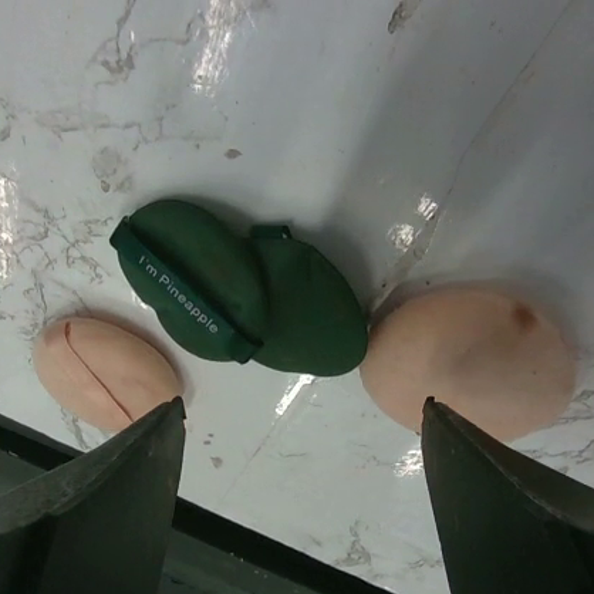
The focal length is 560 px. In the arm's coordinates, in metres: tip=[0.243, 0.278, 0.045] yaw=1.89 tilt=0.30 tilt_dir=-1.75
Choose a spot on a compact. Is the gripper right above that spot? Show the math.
Compact: at (242, 287)
Spot straight below the gripper: (321, 357)
Error right in the image ≈ -0.022 m
Error up in the image ≈ 0.025 m
Image right, in the arm's axes = (cos(yaw), sin(yaw)) = (cos(1.89), sin(1.89)) = (-0.314, 0.949)
Image up, in the arm's axes = (-sin(yaw), cos(yaw)) = (-0.949, -0.314)
Move = error right · image right + error up · image up = -0.022 · (-0.314, 0.949) + 0.025 · (-0.949, -0.314) = (-0.017, -0.029) m
Goal = tip + move = (0.243, 0.278) + (-0.017, -0.029) = (0.226, 0.249) m
Length of the move = √((-0.017)² + (-0.029)²) = 0.034 m
Lined up (within 0.02 m)? 0.034 ≥ 0.02, so no
